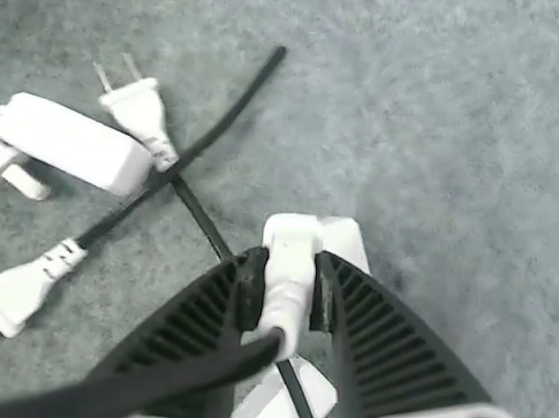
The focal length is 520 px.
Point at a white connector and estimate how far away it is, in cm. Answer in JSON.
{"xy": [13, 295], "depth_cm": 19.3}
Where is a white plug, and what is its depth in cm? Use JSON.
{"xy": [134, 105], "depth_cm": 20.8}
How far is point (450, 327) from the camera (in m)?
0.255
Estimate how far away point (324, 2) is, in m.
0.250
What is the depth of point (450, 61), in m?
0.268
